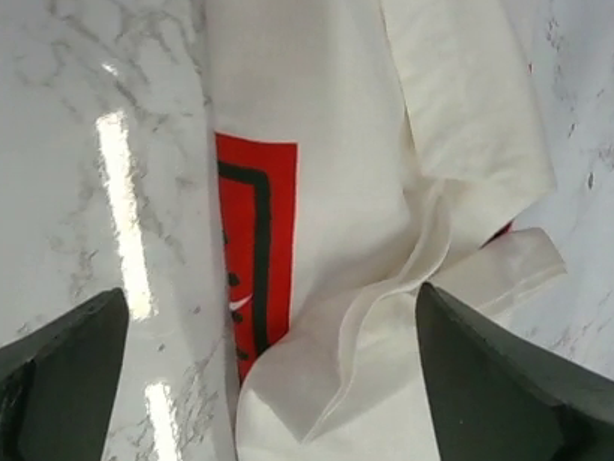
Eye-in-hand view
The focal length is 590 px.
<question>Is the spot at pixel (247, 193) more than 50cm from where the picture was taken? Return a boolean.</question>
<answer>False</answer>
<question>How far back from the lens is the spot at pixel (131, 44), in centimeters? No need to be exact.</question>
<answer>~20cm.</answer>
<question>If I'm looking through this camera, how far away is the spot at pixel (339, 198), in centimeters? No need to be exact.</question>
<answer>~26cm.</answer>
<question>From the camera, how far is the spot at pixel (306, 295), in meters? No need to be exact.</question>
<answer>~0.26m.</answer>
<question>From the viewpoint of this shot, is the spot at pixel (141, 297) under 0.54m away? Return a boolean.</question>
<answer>True</answer>
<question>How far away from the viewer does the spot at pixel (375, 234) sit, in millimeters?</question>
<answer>~281mm.</answer>
